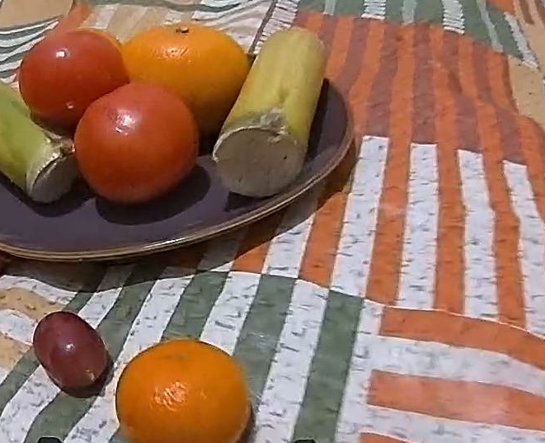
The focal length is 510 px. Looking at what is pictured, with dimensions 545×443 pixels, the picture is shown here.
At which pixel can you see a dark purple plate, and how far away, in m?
(40, 202), 0.220 m

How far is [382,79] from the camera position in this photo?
30.3cm

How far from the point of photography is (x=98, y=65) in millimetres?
202

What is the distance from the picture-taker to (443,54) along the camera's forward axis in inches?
13.82

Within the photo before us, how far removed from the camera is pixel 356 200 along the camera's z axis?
206mm

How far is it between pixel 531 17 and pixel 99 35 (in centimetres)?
45.5

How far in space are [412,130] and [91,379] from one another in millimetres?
196

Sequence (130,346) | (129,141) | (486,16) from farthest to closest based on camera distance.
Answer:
(486,16), (129,141), (130,346)

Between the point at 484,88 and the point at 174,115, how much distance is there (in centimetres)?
23.6

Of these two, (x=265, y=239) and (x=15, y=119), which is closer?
(x=265, y=239)

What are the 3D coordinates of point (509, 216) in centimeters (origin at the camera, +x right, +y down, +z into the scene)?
(10.1, -0.7, 20.0)

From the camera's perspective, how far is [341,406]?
142 millimetres

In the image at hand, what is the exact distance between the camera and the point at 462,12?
1.300ft

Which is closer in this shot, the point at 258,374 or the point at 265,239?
the point at 258,374

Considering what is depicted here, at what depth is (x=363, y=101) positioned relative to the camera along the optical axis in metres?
0.274

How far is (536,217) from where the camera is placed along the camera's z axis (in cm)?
20.5

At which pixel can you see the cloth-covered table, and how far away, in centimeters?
(516, 296), 17.2 centimeters

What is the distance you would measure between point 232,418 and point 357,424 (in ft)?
0.134

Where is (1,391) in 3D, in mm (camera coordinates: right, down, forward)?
(-85, 51, 137)
